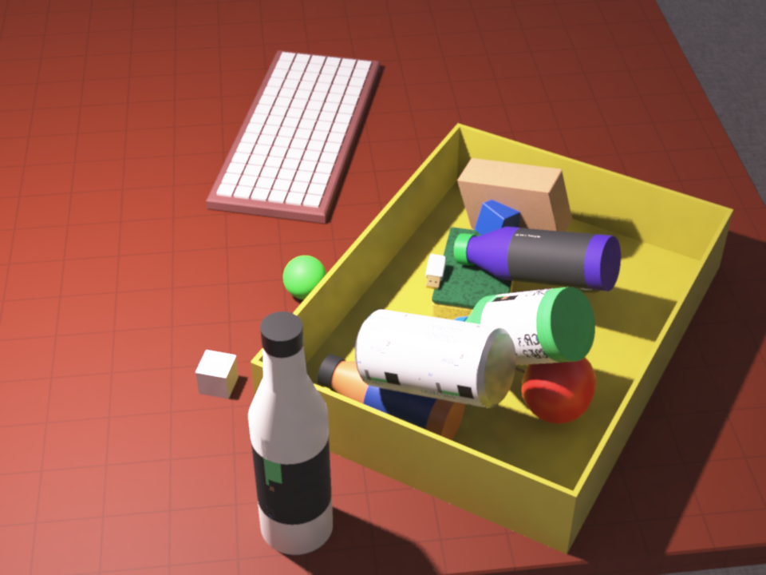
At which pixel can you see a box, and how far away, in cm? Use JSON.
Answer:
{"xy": [517, 192], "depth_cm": 121.9}

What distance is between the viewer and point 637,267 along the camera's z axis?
127.7cm

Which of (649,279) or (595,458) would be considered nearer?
(595,458)

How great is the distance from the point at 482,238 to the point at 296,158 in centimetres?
28.4

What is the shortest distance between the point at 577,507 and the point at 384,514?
0.538ft

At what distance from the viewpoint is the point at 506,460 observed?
3.587 feet

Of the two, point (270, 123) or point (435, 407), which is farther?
point (270, 123)

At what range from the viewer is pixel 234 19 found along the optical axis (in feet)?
5.369

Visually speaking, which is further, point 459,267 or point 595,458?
point 459,267

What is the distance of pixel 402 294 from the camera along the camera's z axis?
4.096 feet

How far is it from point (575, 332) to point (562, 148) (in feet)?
1.396

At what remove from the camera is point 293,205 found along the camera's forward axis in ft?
4.374

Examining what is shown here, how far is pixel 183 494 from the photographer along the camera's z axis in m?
1.070

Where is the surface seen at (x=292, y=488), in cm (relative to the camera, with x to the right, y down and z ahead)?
(-6.9, 15.4, 96.7)

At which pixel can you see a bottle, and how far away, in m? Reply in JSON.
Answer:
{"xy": [541, 323], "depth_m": 1.037}

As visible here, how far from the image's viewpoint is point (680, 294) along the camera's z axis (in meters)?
1.248

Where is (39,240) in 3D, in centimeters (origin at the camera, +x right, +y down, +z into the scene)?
(-35.8, -4.9, 131.3)

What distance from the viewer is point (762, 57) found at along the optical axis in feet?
9.991

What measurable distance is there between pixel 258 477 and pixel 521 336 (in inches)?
9.81
